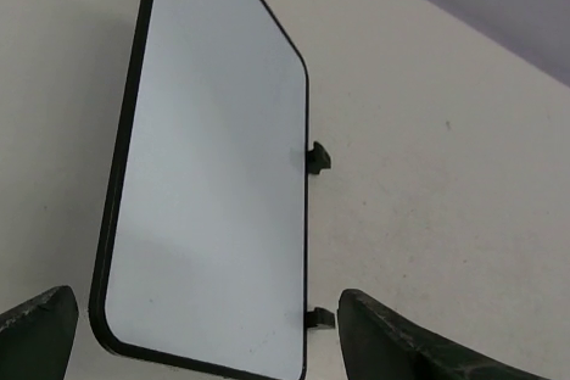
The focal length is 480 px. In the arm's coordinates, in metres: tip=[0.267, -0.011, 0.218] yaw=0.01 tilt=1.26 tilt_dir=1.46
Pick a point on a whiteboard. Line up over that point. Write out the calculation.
Whiteboard: pixel (197, 289)
Going straight down, the gripper lands at: (151, 337)
Error right in the image ≈ 0.028 m
Error up in the image ≈ 0.031 m
Image right, in the arm's axes = (cos(yaw), sin(yaw)) = (cos(0.01), sin(0.01)) = (1.000, 0.010)
Image up, in the arm's axes = (-sin(yaw), cos(yaw)) = (-0.010, 1.000)
Move = error right · image right + error up · image up = 0.028 · (1.000, 0.010) + 0.031 · (-0.010, 1.000) = (0.028, 0.031) m
Target = tip + move = (0.267, -0.011) + (0.028, 0.031) = (0.295, 0.020) m
Length of the move = √(0.028² + 0.031²) = 0.042 m
Lined up to begin with (within 0.02 m)? 0.042 ≥ 0.02, so no
